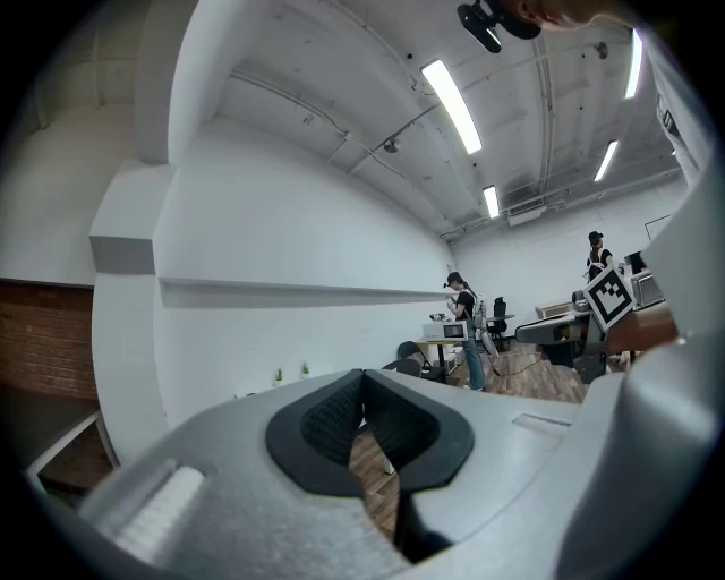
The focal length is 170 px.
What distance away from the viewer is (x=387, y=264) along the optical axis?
220.1 centimetres

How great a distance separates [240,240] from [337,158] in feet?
5.53

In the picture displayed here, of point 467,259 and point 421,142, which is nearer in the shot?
point 421,142

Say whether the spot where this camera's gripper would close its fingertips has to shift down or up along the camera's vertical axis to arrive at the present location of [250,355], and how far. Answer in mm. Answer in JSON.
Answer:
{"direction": "down", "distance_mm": 425}

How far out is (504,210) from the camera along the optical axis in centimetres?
329.6

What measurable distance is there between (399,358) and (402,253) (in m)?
1.55

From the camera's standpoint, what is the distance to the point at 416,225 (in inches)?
131.77

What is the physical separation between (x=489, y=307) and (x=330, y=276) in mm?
4657

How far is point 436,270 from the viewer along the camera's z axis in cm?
352.6

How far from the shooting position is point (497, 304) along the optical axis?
365.0 cm

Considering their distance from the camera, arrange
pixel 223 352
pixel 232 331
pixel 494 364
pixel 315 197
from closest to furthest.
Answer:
pixel 223 352, pixel 232 331, pixel 315 197, pixel 494 364

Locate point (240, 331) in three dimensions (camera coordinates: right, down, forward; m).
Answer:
(-0.844, 0.308, 1.027)

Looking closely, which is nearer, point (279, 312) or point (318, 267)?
point (279, 312)

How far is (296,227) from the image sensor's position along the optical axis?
1.37 metres

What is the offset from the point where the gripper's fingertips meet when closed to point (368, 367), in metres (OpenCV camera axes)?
(0.063, 0.822, 1.647)

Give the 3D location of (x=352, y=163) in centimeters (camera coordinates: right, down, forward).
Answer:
(-12.5, -167.2, 201.9)

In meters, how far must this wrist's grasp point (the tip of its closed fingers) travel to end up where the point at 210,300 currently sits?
1.31

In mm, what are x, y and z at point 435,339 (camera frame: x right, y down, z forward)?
(1019, 726, 2217)

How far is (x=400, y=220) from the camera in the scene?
287.1 centimetres

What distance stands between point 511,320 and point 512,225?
8.544ft

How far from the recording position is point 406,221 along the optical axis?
303.1 centimetres

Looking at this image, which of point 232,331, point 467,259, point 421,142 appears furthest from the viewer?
point 467,259

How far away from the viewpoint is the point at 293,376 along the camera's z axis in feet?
3.94

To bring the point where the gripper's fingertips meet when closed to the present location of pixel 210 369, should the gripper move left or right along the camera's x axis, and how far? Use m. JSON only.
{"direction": "left", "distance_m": 0.983}

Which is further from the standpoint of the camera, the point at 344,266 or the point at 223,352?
the point at 344,266

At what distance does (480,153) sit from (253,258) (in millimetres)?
3642

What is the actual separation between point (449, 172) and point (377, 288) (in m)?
2.57
